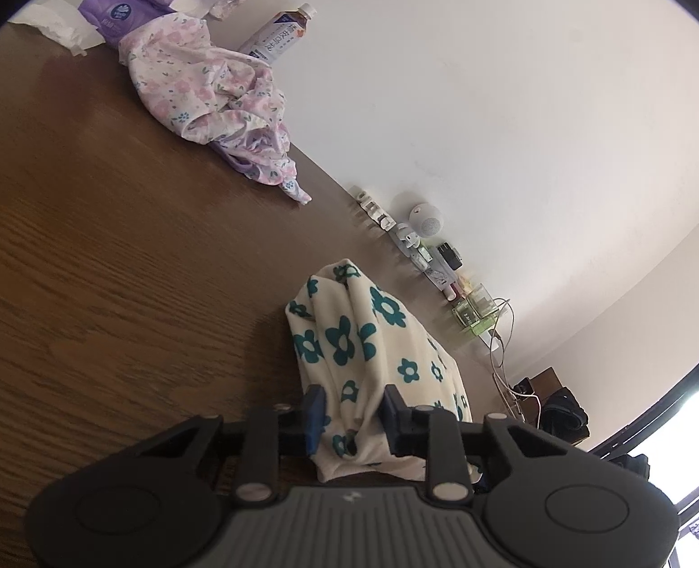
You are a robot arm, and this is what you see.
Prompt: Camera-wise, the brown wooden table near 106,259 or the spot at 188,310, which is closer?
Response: brown wooden table near 106,259

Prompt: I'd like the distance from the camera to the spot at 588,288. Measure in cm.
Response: 126.3

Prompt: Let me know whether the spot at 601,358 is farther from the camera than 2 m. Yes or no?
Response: No

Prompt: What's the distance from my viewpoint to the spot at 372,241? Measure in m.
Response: 0.597

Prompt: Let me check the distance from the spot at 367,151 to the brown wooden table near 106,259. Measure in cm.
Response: 64.5

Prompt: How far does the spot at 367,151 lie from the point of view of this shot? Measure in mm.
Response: 689

